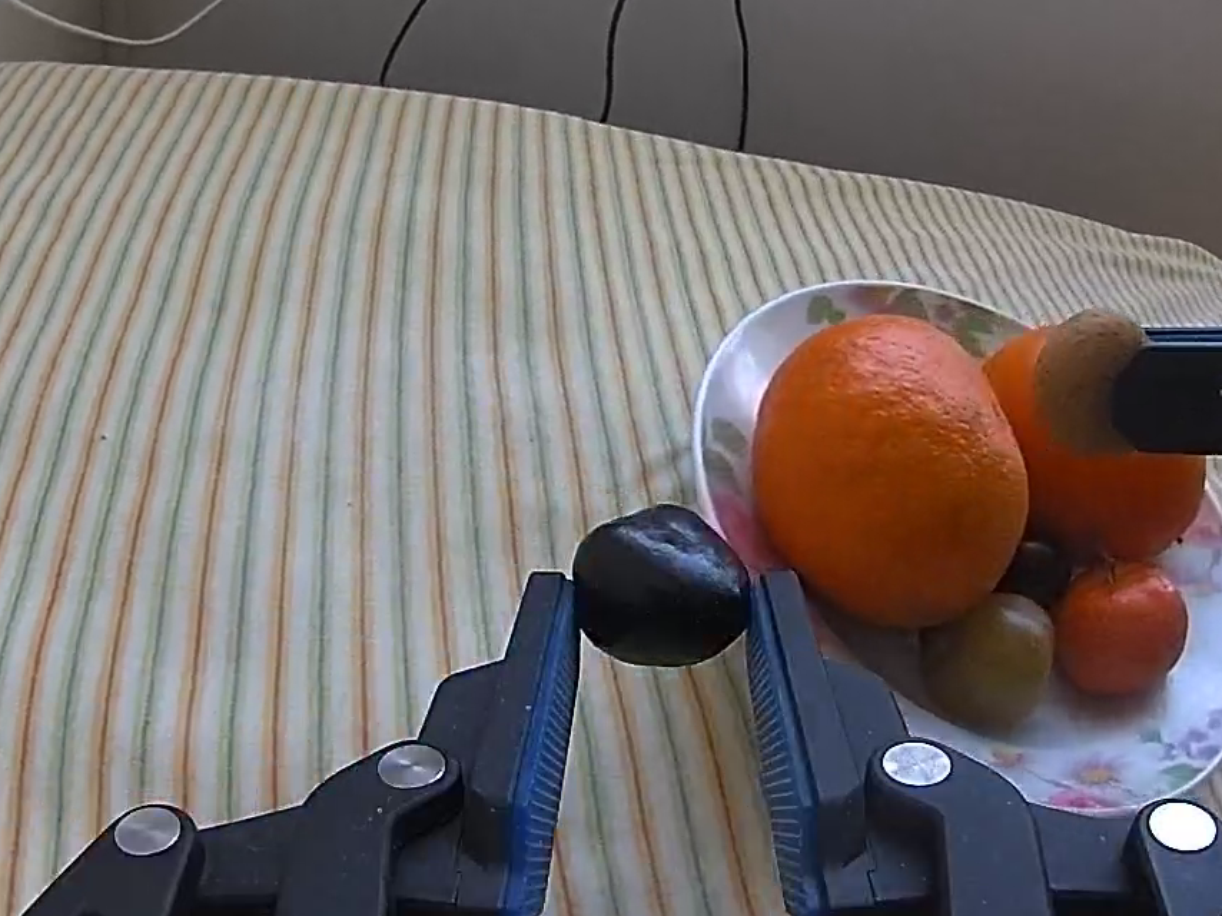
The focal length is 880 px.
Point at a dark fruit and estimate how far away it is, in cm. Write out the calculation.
Position in the image: (660, 580)
Endpoints: (649, 507), (674, 664)
Apparent span = sqrt((674 - 649)**2 + (664 - 507)**2) = 159 px
Actual span ~ 2.3 cm
Distance from the camera = focal length * actual span / apparent span = 880 * 2.3 / 159 = 12.7 cm
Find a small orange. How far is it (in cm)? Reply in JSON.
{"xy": [890, 490], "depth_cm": 17.6}
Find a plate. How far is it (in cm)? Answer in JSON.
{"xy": [1081, 754], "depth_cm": 17.9}
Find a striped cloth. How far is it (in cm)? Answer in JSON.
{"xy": [246, 385], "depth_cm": 21.7}
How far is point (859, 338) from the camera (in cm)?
19.0
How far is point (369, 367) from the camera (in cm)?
23.6
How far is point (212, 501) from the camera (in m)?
0.19
